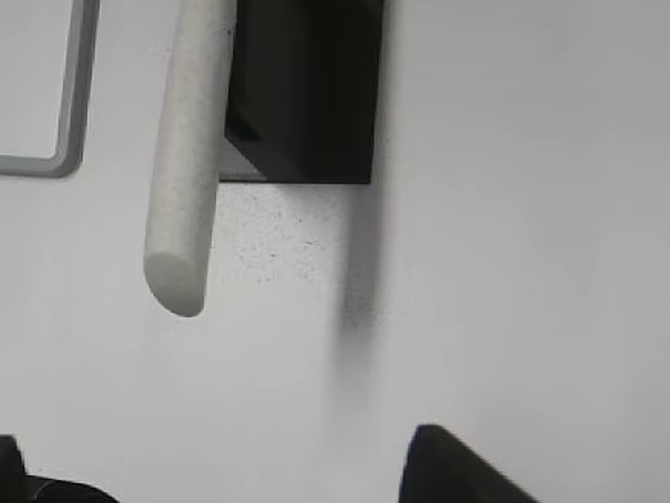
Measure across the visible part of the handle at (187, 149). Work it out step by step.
Physical size: about 1.9 cm
Edge pixels: (158, 146), (220, 154)
Size in the image = sqrt((220 - 158)^2 + (154 - 146)^2) = 63 px
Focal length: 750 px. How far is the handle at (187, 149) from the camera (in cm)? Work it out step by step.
Depth = focal length * physical size / size in the image = 750 * 1.9 / 63 = 22.6 cm
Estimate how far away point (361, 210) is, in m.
0.360
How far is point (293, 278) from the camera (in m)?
0.368
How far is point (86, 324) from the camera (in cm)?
39.7
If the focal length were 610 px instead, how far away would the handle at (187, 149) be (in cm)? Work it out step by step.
Depth = focal length * physical size / size in the image = 610 * 1.9 / 63 = 18.4 cm
